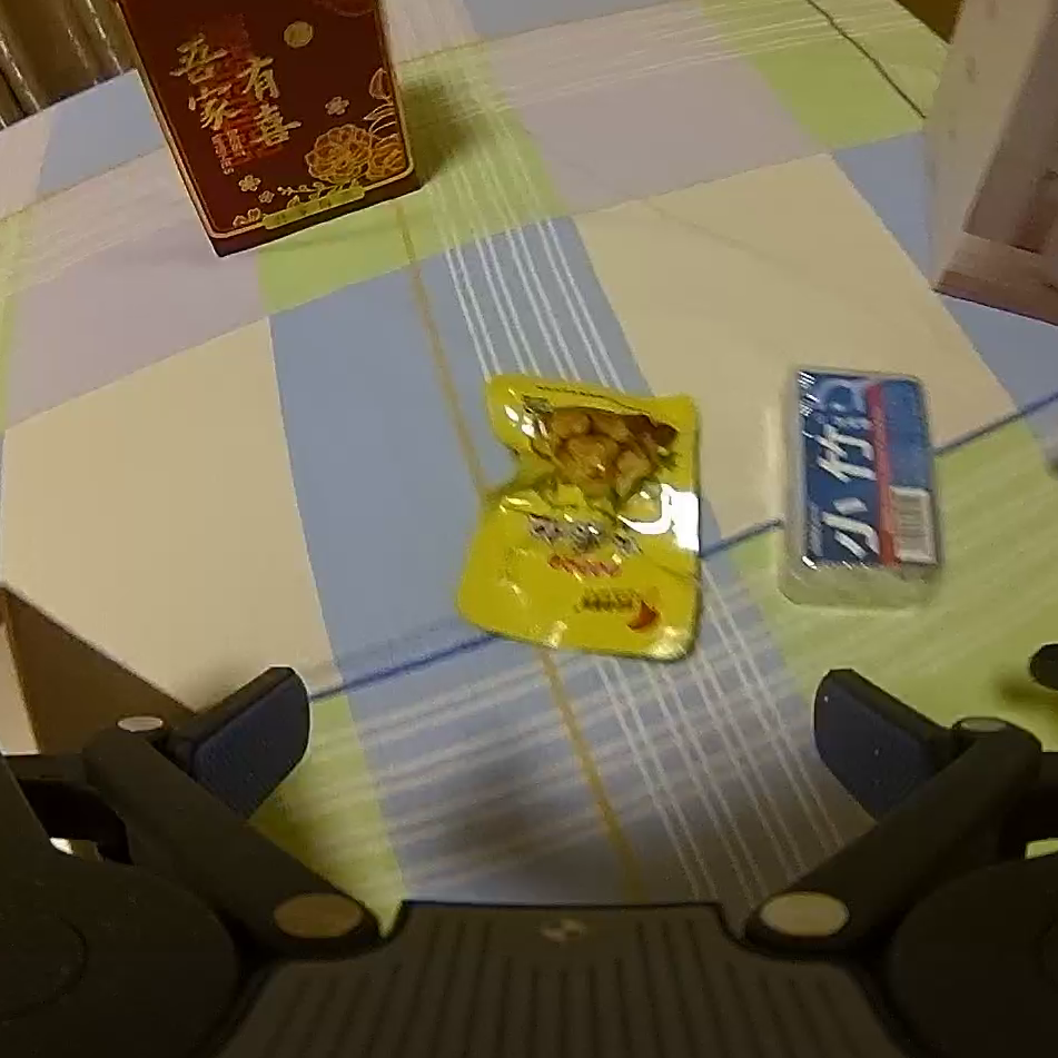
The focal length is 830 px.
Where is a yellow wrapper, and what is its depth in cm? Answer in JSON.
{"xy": [581, 554], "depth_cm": 28.6}
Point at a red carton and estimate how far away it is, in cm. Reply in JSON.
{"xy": [254, 21], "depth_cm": 28.0}
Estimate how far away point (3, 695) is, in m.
0.19
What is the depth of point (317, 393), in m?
0.34
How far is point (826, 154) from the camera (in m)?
0.40
